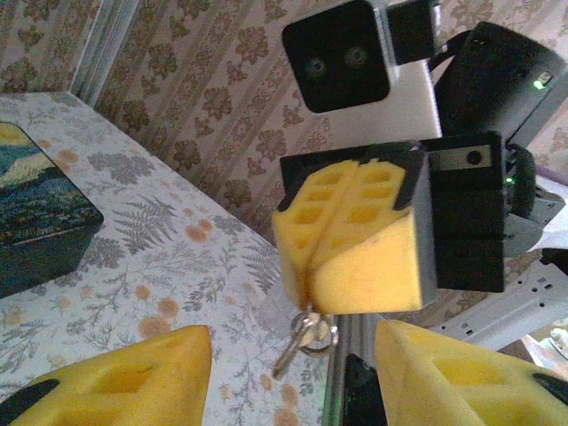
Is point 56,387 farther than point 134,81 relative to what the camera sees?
No

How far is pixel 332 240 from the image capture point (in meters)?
0.104

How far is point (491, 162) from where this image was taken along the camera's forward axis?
0.471ft

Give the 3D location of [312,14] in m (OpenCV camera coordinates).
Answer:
(0.010, -0.080, 0.138)

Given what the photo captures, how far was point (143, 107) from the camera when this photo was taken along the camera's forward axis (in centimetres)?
75.4

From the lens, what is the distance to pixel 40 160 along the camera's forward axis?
1.292ft

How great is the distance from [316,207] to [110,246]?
1.435 feet

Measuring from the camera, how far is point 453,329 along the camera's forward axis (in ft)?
1.421

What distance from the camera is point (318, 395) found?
1.641 feet

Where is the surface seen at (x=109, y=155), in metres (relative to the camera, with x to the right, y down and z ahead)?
(-0.325, -0.106, 0.630)

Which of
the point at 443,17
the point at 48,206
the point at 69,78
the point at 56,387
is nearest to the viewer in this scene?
the point at 56,387

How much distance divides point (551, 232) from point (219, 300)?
0.419m

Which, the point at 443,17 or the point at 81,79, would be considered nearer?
the point at 443,17

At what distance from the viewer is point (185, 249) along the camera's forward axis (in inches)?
22.14

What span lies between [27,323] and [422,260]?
0.390 meters

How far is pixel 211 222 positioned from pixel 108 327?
30.8 cm

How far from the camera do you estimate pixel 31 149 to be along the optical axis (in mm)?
397
